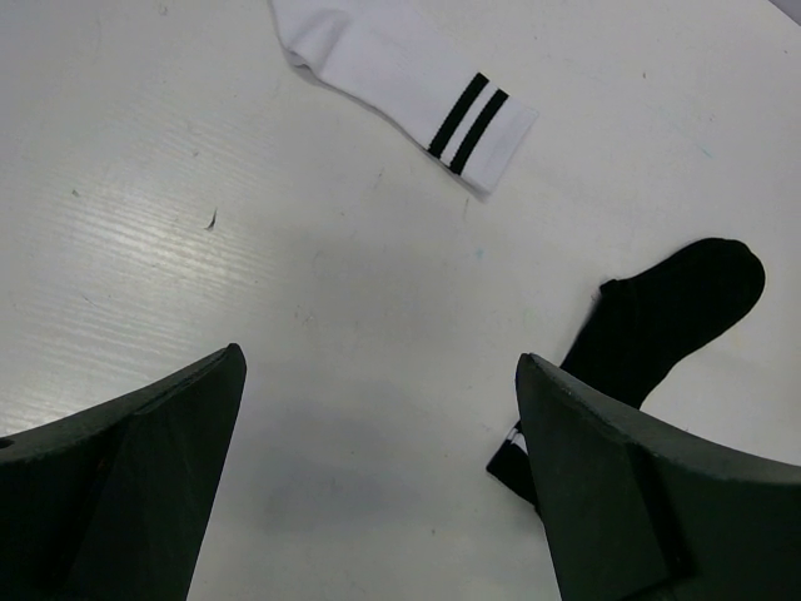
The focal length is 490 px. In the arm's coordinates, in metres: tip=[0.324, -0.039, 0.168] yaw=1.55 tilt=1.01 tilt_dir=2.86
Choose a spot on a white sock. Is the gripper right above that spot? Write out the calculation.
White sock: at (371, 49)
Going straight down, the gripper lands at: (292, 351)
Error right in the picture ~ 0.042 m
Error up in the picture ~ 0.193 m
Picture right, in the arm's axes = (cos(yaw), sin(yaw)) = (cos(1.55), sin(1.55)) = (0.021, 1.000)
Picture up, in the arm's axes = (-sin(yaw), cos(yaw)) = (-1.000, 0.021)
Move = error right * picture right + error up * picture up = 0.042 * (0.021, 1.000) + 0.193 * (-1.000, 0.021) = (-0.192, 0.046) m
New position = tip + move = (0.324, -0.039) + (-0.192, 0.046) = (0.132, 0.007) m
Length of the move = sqrt((-0.192)**2 + 0.046**2) = 0.197 m
Lined up (within 0.02 m)? 0.197 >= 0.02, so no
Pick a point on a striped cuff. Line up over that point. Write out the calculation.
Striped cuff: at (479, 137)
Going straight down, the gripper lands at: (292, 351)
Error right in the picture ~ 0.120 m
Error up in the picture ~ 0.147 m
Picture right, in the arm's axes = (cos(yaw), sin(yaw)) = (cos(1.55), sin(1.55)) = (0.021, 1.000)
Picture up, in the arm's axes = (-sin(yaw), cos(yaw)) = (-1.000, 0.021)
Move = error right * picture right + error up * picture up = 0.120 * (0.021, 1.000) + 0.147 * (-1.000, 0.021) = (-0.144, 0.123) m
New position = tip + move = (0.324, -0.039) + (-0.144, 0.123) = (0.180, 0.084) m
Length of the move = sqrt((-0.144)**2 + 0.123**2) = 0.189 m
Lined up before the move (within 0.02 m)? 0.189 >= 0.02, so no
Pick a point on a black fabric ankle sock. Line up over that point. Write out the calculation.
Black fabric ankle sock: at (655, 318)
Going straight down, the gripper lands at: (292, 351)
Error right in the picture ~ 0.281 m
Error up in the picture ~ 0.026 m
Picture right, in the arm's axes = (cos(yaw), sin(yaw)) = (cos(1.55), sin(1.55)) = (0.021, 1.000)
Picture up, in the arm's axes = (-sin(yaw), cos(yaw)) = (-1.000, 0.021)
Move = error right * picture right + error up * picture up = 0.281 * (0.021, 1.000) + 0.026 * (-1.000, 0.021) = (-0.020, 0.282) m
New position = tip + move = (0.324, -0.039) + (-0.020, 0.282) = (0.304, 0.243) m
Length of the move = sqrt((-0.020)**2 + 0.282**2) = 0.283 m
Lined up before the move (within 0.02 m)? 0.283 >= 0.02, so no
